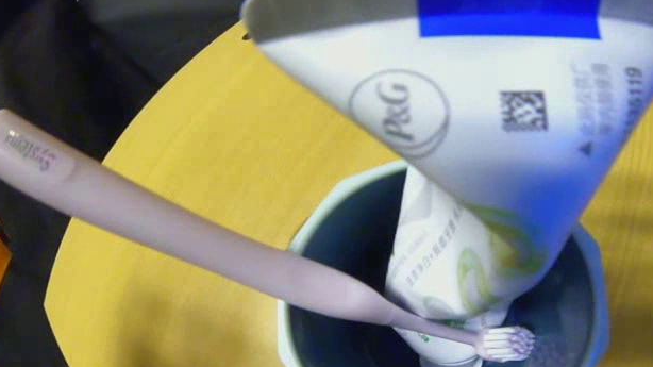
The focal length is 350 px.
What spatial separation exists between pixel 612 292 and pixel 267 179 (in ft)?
0.843

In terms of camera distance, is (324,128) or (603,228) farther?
(324,128)

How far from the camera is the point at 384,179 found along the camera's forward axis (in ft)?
0.297

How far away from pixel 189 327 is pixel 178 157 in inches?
8.23

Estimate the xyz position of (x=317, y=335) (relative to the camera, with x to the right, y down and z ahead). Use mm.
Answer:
(-5, 44, 83)

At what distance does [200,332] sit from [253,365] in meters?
0.060

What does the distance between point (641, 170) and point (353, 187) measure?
200 mm

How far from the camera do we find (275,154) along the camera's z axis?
0.288 meters

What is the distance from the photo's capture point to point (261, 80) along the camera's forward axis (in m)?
0.377

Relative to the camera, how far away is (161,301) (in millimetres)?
267

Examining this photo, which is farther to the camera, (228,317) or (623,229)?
(228,317)

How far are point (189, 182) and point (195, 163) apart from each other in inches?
0.99

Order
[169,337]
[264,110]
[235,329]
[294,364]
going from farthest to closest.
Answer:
[264,110]
[169,337]
[235,329]
[294,364]

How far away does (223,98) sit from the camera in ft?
1.286

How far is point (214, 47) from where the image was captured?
540mm

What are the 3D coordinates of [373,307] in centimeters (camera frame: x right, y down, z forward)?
(1.0, 3.2, 7.3)

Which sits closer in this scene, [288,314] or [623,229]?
[288,314]

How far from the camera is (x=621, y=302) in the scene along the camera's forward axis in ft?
0.391

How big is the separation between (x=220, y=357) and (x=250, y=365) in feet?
0.098

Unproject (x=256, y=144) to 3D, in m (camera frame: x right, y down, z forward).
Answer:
(-0.065, -0.042, 0.308)

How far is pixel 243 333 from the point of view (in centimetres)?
21.2

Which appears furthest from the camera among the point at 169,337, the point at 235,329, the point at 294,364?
the point at 169,337

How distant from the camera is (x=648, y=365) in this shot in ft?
0.301
